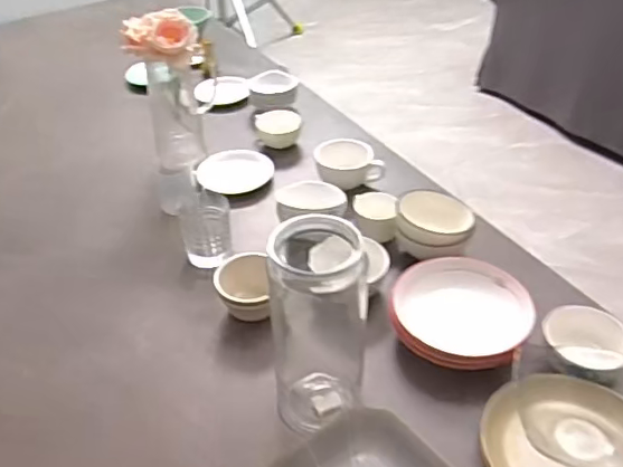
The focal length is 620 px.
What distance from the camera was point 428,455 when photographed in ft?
2.27

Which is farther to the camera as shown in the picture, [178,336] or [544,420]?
[178,336]

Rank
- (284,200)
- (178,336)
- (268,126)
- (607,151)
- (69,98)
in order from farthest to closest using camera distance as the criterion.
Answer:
(607,151)
(69,98)
(268,126)
(284,200)
(178,336)

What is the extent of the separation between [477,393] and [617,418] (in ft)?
0.50

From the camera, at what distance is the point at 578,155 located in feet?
8.28

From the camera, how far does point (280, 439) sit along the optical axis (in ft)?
2.39

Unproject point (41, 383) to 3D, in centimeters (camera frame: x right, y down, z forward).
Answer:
(-36.0, 20.1, 80.8)

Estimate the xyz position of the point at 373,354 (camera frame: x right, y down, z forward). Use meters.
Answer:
(0.083, 0.166, 0.860)

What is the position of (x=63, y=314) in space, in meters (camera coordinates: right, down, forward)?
(-0.374, 0.122, 0.912)

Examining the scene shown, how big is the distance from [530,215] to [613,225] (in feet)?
0.88

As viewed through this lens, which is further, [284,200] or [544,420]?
[284,200]

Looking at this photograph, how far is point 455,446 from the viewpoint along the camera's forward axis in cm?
74.2

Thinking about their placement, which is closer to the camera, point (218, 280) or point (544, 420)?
point (544, 420)

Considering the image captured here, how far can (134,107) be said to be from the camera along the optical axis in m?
1.38

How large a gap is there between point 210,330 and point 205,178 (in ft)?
1.13

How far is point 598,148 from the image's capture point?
2.63 m

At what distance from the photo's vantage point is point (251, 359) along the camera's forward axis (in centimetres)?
83.1

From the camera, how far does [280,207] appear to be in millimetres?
1010

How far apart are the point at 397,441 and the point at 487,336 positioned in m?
0.19

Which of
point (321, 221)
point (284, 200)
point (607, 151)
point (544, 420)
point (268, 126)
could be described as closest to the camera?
point (321, 221)

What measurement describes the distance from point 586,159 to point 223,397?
2144mm

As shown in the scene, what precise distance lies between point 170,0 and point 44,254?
119.1cm

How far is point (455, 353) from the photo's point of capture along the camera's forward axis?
79.0 cm
